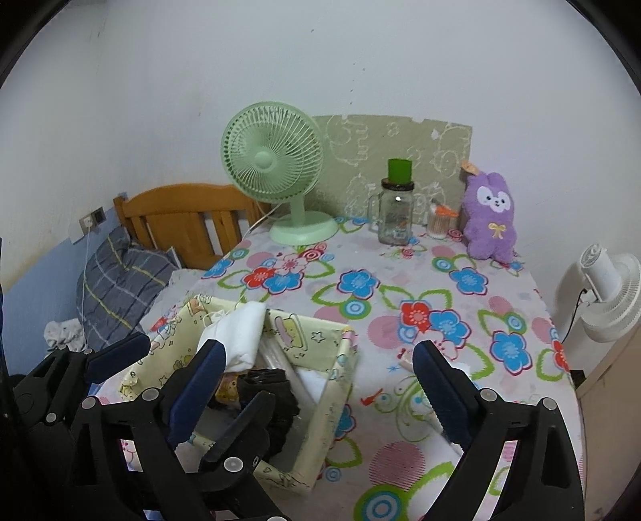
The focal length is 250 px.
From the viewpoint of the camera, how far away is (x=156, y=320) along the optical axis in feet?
1.657

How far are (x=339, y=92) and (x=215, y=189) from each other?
0.489 m

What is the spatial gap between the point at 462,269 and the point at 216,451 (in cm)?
50.8

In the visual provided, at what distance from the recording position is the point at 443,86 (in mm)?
400

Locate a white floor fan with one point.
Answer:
(609,293)

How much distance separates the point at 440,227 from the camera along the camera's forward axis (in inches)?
21.13

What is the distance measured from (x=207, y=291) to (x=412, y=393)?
399 mm

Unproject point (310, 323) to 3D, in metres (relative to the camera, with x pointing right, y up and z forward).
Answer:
(-0.008, -0.048, 0.239)

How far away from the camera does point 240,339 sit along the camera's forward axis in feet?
0.686

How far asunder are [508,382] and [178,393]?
0.360 metres

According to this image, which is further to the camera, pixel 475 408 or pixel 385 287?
pixel 385 287

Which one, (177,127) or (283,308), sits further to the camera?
(177,127)

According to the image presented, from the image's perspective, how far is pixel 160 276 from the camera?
2.703 ft

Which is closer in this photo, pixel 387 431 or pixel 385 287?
pixel 387 431

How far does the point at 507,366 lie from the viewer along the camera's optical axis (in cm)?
25.3

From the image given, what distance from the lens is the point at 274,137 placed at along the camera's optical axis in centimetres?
39.3

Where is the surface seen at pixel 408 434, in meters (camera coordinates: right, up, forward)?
(0.098, -0.173, 0.214)

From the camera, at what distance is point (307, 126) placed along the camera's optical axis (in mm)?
387
